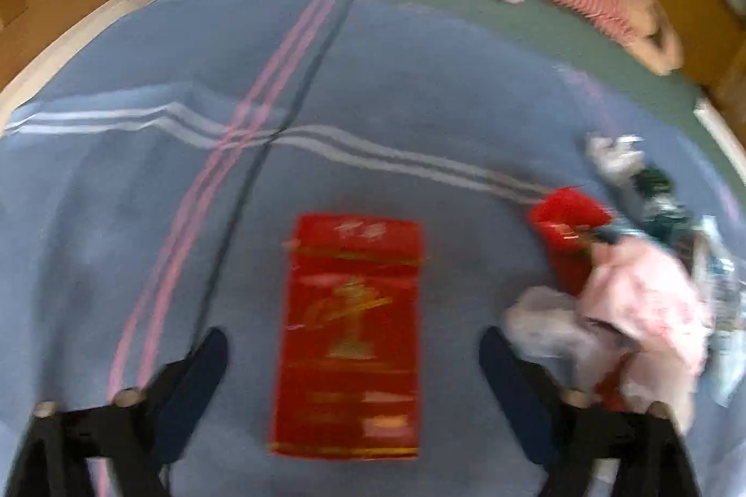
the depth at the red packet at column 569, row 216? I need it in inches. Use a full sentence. In camera coordinates, the red packet at column 569, row 216 has a depth of 5.9 inches.
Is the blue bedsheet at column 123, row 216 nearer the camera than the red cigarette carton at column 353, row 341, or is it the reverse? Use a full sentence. The blue bedsheet at column 123, row 216 and the red cigarette carton at column 353, row 341 differ in depth, and the closer of them is the red cigarette carton.
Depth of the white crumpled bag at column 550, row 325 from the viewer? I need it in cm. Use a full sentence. Along the camera's viewing axis, the white crumpled bag at column 550, row 325 is 13.2 centimetres out.
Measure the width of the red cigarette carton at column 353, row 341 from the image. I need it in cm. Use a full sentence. Width-wise, the red cigarette carton at column 353, row 341 comes in at 5.5 centimetres.
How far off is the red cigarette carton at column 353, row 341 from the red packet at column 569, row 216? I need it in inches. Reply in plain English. Straight-line distance, the red packet at column 569, row 216 to the red cigarette carton at column 353, row 341: 5.1 inches.
